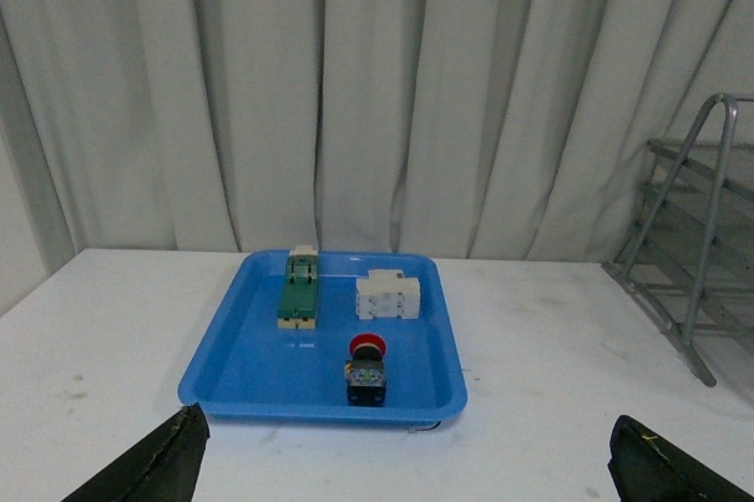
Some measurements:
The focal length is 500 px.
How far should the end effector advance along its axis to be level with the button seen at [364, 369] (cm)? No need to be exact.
30 cm
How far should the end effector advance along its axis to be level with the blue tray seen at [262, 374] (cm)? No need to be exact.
33 cm
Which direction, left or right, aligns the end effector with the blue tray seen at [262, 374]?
left
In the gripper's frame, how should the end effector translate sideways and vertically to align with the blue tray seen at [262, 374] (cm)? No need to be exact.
left 10 cm and down 25 cm
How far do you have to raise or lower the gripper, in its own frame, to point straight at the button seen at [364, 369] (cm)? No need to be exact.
down 22 cm
